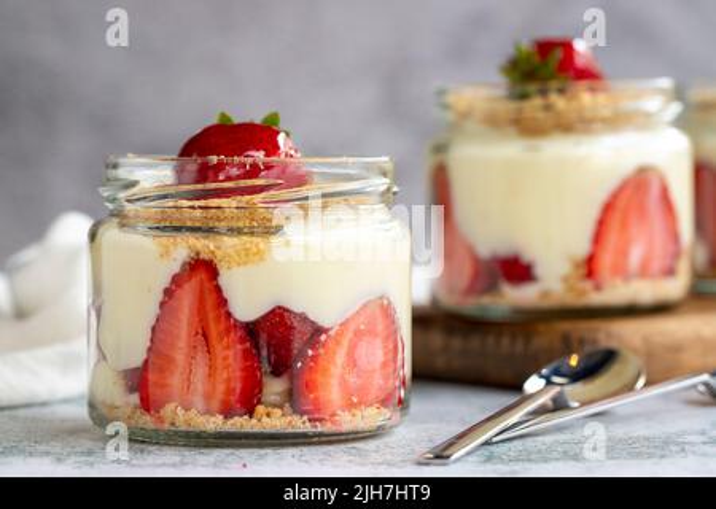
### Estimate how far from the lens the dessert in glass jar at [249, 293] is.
about 544 mm

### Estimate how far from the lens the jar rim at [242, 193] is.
about 547 mm

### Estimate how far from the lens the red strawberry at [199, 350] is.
about 547 mm

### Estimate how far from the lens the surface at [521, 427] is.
about 569 mm

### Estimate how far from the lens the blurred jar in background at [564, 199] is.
about 690 mm

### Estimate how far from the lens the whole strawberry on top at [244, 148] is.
about 557 mm

